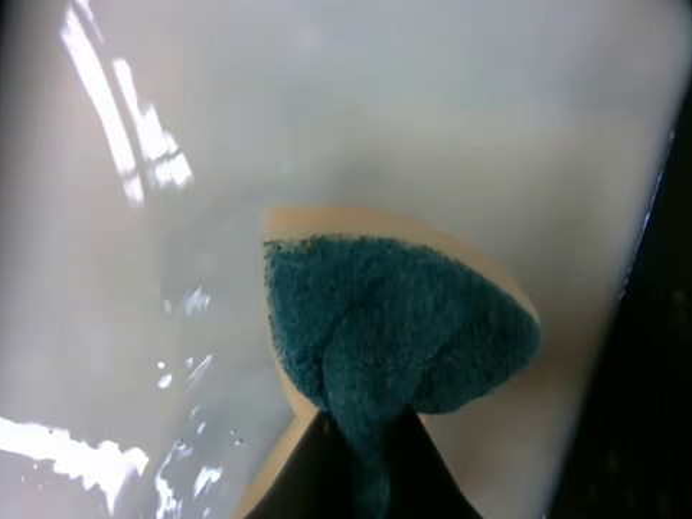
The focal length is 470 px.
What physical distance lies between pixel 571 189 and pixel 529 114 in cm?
2.4

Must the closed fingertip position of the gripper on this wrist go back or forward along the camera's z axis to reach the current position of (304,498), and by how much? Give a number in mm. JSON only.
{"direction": "back", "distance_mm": 35}

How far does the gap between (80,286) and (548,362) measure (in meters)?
0.13

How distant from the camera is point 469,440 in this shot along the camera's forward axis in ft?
0.43

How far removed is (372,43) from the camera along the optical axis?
0.391 feet

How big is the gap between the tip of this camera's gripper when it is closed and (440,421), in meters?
0.04

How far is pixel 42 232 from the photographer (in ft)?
0.39

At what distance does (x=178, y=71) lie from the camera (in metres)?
0.12

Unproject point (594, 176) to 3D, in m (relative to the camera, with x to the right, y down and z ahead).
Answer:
(0.069, -0.023, 0.125)

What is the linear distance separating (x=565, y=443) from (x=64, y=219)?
0.15m

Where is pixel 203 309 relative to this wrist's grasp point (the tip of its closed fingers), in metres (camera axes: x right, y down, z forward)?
(-0.040, -0.021, 0.028)

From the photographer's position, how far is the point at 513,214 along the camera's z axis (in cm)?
12.5

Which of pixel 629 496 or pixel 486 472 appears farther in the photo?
pixel 486 472

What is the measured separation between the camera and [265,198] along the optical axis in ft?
0.40

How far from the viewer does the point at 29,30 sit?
114 millimetres

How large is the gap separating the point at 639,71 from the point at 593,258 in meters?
0.05

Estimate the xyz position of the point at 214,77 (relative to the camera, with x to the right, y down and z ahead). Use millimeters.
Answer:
(-33, -45, 118)

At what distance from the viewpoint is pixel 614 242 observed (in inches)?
5.02

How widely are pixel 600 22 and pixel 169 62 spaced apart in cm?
11.3

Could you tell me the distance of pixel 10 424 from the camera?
0.403 ft

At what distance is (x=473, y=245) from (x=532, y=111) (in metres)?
0.04

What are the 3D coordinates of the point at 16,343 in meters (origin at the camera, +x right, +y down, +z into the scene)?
(-0.083, 0.021, 0.121)

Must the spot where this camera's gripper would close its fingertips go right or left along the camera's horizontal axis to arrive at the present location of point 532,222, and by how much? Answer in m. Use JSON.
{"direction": "right", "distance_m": 0.048}
